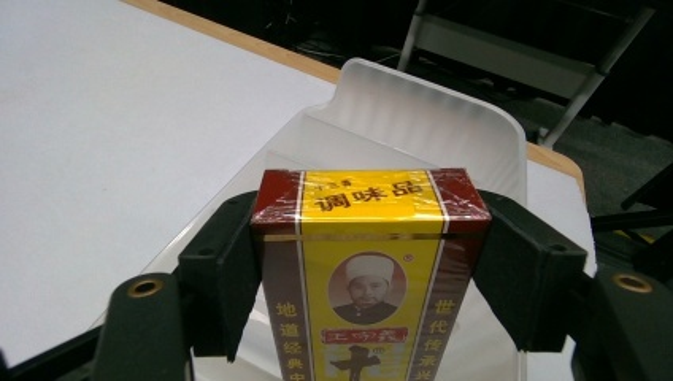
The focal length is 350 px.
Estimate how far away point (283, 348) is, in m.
0.103
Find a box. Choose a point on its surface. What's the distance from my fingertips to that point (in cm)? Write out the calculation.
Where the fingertips would meet: pixel (363, 210), depth ≈ 11.2 cm
Box: pixel (370, 234), depth ≈ 8.1 cm
Ahead = object depth - fingertip depth = 8.1 - 11.2 = -3.1 cm
Right of the fingertips ≈ -0.1 cm
Down from the fingertips ≈ 0.4 cm
Distance = sqrt(ahead^2 + right^2 + down^2) = sqrt((-3.1)^2 + (-0.1)^2 + 0.4^2) = 3.1 cm
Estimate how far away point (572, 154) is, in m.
1.647
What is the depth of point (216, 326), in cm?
6.7
